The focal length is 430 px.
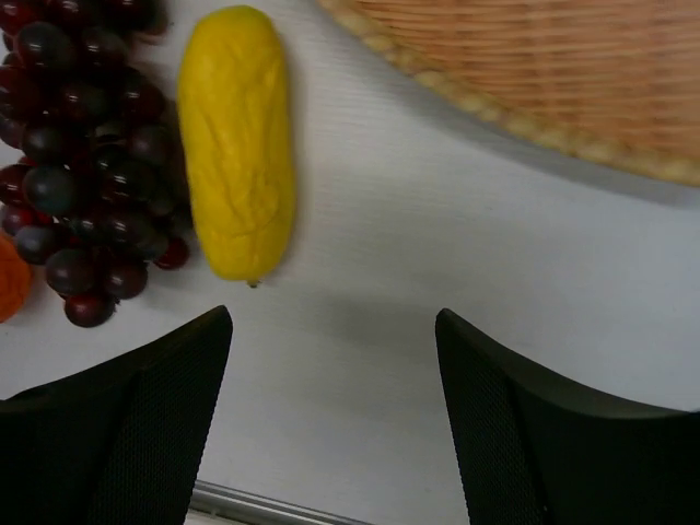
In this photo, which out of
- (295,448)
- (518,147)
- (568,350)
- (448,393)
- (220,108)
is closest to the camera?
(448,393)

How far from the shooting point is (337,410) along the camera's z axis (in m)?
0.26

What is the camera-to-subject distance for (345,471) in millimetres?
276

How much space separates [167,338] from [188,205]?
131 millimetres

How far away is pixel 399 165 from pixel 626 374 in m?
0.16

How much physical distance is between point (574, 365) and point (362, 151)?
0.16 m

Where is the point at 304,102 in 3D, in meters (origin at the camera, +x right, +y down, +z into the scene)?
(-0.022, -0.080, 0.207)

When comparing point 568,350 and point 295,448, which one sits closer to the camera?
point 568,350

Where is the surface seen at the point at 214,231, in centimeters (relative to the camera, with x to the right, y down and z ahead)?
(-6.1, -1.7, 19.4)

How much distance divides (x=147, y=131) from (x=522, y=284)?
195 millimetres

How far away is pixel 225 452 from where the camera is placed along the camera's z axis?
288 mm

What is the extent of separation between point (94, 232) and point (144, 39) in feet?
0.33

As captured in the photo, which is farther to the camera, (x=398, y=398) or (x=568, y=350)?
(x=398, y=398)

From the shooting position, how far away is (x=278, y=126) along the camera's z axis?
0.620 feet

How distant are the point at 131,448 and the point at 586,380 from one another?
0.731 feet

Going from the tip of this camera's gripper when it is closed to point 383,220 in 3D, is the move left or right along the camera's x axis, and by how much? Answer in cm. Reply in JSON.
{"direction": "right", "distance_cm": 2.3}

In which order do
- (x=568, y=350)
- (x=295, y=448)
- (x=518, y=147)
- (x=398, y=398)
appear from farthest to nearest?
(x=295, y=448) → (x=398, y=398) → (x=568, y=350) → (x=518, y=147)

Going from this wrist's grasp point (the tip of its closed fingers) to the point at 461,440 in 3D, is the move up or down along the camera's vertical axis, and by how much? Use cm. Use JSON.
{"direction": "down", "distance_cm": 3.1}

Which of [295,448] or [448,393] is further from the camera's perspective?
[295,448]

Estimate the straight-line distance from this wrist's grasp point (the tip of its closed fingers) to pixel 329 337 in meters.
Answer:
0.10

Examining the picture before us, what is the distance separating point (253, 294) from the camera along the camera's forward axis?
9.66 inches

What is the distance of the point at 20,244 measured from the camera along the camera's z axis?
7.63 inches

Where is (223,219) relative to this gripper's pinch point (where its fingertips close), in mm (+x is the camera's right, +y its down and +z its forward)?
(-50, -38, 41)

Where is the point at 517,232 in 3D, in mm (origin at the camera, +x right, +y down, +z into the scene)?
(82, -18, 210)

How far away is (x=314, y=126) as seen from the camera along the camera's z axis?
8.24 inches

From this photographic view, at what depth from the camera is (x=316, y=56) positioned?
20.0cm

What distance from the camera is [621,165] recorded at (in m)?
0.16
